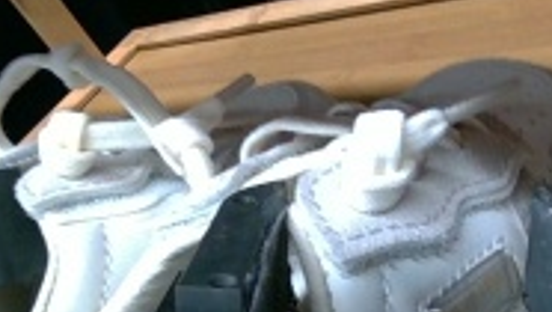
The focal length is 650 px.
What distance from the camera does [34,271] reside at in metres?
0.12

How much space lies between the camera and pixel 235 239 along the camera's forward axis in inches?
3.15

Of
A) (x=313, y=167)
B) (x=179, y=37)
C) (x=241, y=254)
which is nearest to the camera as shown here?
(x=241, y=254)

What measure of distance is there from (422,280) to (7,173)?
7.5 cm

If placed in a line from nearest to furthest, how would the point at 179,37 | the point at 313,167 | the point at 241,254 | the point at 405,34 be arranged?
1. the point at 241,254
2. the point at 313,167
3. the point at 405,34
4. the point at 179,37

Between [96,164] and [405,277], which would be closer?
[405,277]

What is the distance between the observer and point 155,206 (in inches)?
4.50

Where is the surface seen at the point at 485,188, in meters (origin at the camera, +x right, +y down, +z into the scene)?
(0.032, 0.005, 0.096)

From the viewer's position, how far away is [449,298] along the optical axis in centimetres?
8.7

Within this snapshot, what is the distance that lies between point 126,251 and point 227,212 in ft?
0.10

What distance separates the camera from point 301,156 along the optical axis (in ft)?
0.36

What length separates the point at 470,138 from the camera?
0.342ft

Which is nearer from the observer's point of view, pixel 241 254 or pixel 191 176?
pixel 241 254

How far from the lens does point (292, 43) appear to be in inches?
12.04

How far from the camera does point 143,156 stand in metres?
0.12

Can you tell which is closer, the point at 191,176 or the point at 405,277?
the point at 405,277

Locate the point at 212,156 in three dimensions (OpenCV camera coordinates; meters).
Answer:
(-0.011, 0.000, 0.116)

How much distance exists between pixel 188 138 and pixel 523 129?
2.48 inches

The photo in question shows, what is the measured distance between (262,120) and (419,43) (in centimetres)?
14.6

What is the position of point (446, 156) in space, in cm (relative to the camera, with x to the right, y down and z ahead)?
(2.7, 0.0, 9.8)

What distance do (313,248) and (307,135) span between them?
0.04 metres

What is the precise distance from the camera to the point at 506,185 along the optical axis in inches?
3.95

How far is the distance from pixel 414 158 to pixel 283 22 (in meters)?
0.24
